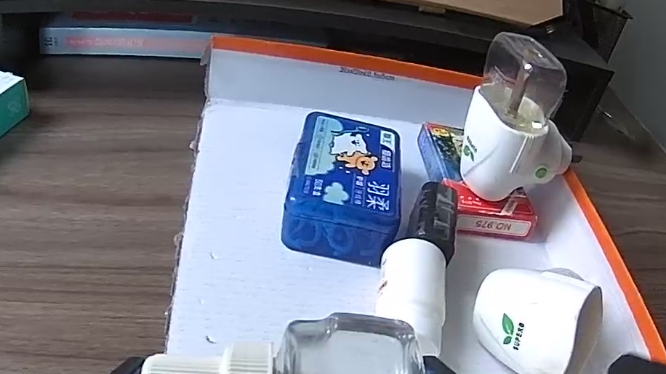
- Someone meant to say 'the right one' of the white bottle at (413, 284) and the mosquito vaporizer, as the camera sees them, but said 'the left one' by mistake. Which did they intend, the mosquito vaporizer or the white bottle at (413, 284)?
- The mosquito vaporizer.
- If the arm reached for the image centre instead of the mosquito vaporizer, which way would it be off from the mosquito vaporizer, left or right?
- Left.
